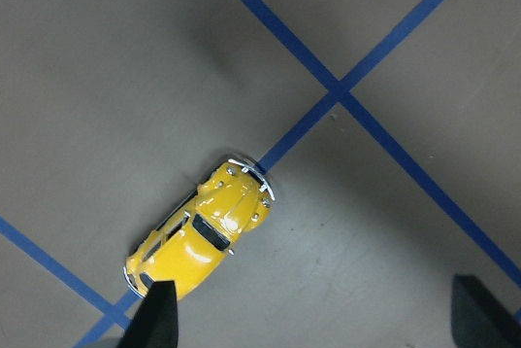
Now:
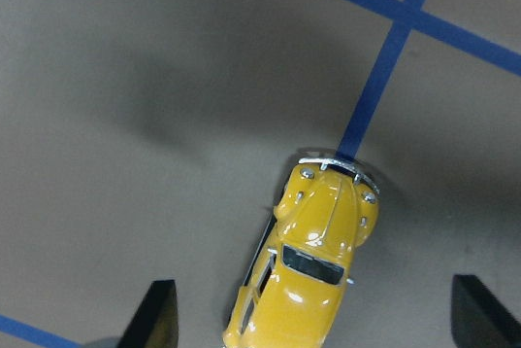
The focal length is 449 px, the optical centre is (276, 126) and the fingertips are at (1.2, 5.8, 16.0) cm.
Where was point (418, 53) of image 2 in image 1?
[336, 119]
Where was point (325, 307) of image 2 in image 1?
[207, 264]
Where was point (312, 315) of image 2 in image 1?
[196, 266]
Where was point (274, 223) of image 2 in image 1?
[195, 195]
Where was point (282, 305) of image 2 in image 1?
[179, 253]
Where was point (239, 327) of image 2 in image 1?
[142, 257]
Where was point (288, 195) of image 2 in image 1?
[212, 181]
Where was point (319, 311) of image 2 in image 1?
[202, 265]
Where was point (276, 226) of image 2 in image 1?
[196, 198]
